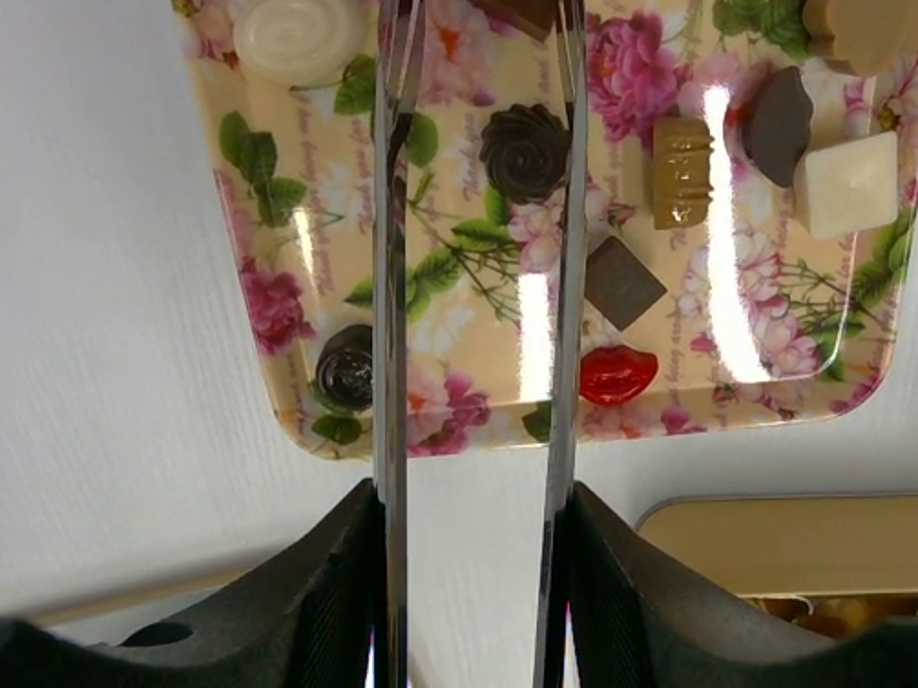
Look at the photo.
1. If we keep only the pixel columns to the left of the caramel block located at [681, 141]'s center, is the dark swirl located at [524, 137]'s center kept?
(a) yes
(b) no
a
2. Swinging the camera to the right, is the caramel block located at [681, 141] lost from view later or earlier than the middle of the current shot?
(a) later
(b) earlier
a
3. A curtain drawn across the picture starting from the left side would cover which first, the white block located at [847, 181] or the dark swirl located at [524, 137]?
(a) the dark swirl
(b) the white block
a
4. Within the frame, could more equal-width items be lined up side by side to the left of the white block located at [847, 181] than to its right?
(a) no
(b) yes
b
